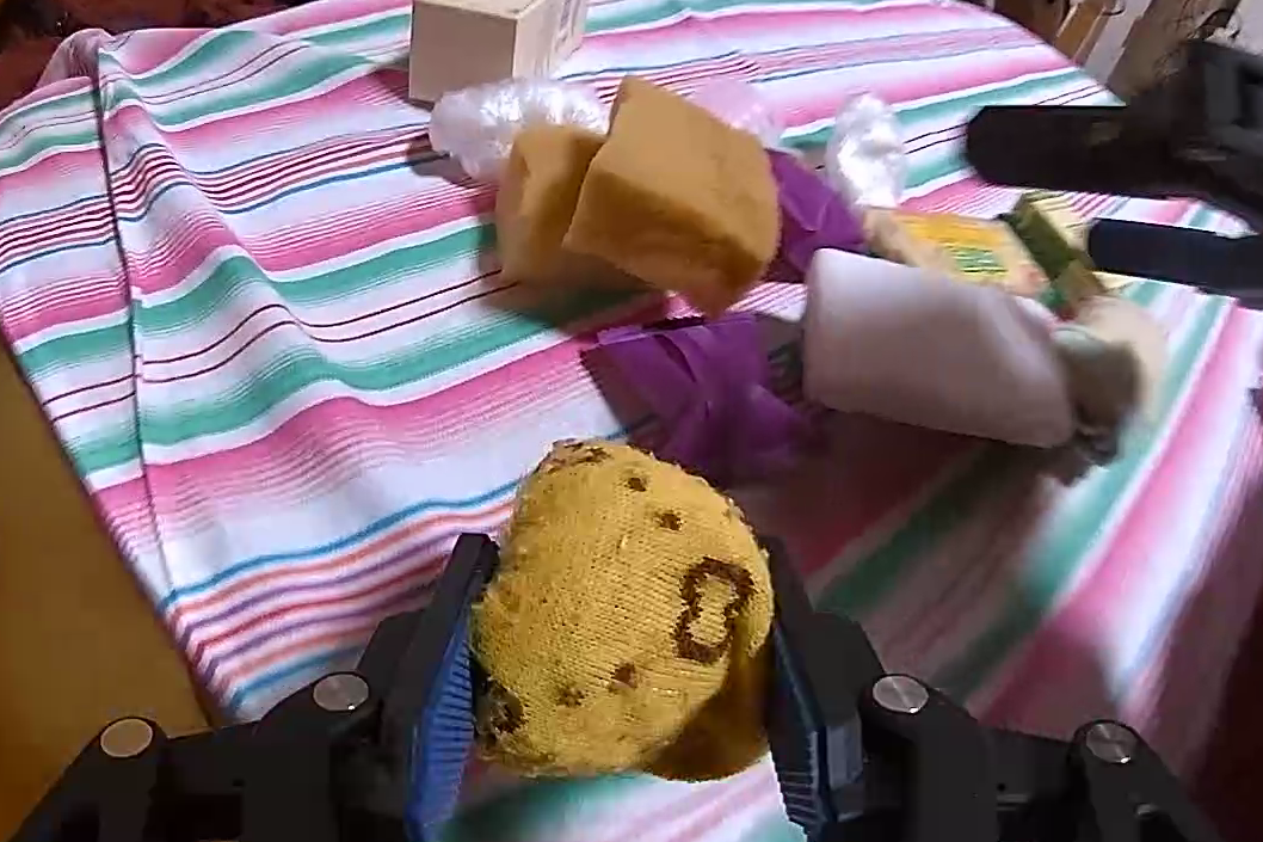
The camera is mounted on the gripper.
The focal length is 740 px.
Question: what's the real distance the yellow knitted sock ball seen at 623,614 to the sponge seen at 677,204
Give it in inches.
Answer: ~5.5 in

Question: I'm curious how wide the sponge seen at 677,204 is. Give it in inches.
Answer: ~2.4 in

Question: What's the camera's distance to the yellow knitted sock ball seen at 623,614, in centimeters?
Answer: ~9.4 cm

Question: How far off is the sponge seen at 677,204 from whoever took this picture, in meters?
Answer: ~0.210 m

